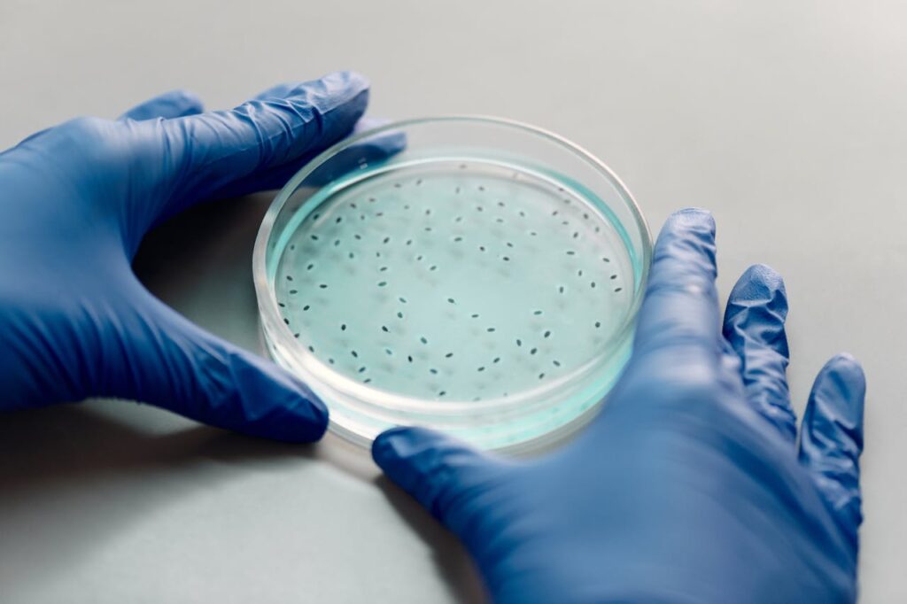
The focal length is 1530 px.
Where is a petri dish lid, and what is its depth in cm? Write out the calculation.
Pixel: (454, 279)
Edges: (256, 274), (642, 288)
Apparent size = √((642 − 256)² + (288 − 274)²) = 386 px
Physical size ≈ 9.2 cm
Distance = focal length × physical size ÷ apparent size = 1530 × 9.2 ÷ 386 = 36.5 cm
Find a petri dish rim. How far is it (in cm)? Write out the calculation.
Pixel: (405, 400)
Edges: (260, 305), (649, 239)
Apparent size = √((649 − 260)² + (305 − 239)²) = 395 px
Physical size ≈ 8.9 cm
Distance = focal length × physical size ÷ apparent size = 1530 × 8.9 ÷ 395 = 34.5 cm
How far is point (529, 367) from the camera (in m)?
0.345
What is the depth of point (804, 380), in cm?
34.4
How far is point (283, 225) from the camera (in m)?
0.373
